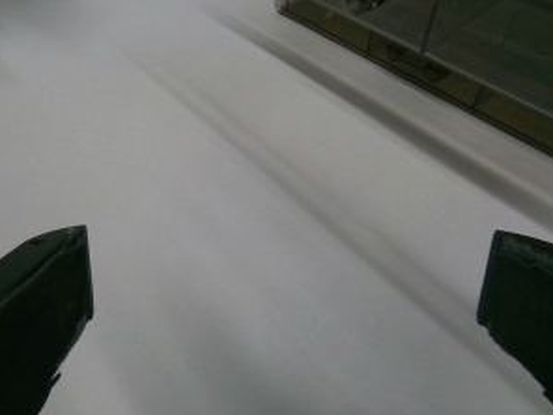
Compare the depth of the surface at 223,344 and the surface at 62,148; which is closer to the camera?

the surface at 223,344

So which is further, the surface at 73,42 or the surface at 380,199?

the surface at 73,42

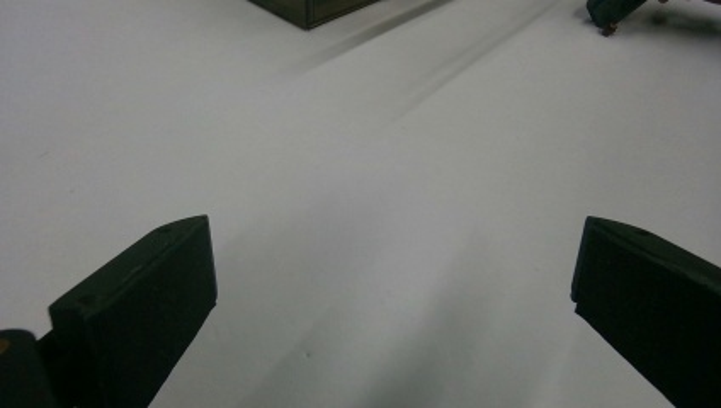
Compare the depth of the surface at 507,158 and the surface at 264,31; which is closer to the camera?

the surface at 507,158

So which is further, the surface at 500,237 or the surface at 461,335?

the surface at 500,237

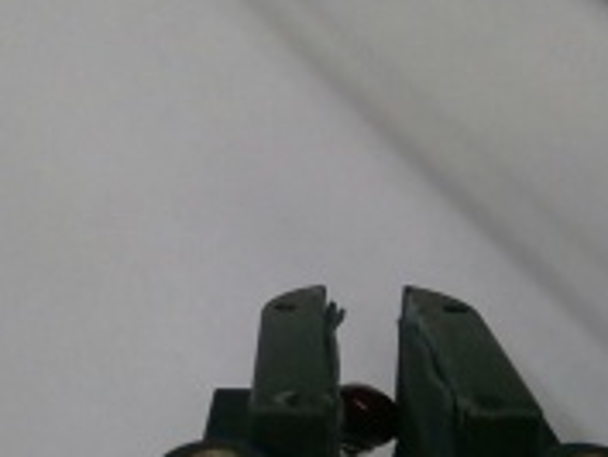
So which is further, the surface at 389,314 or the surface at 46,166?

the surface at 46,166

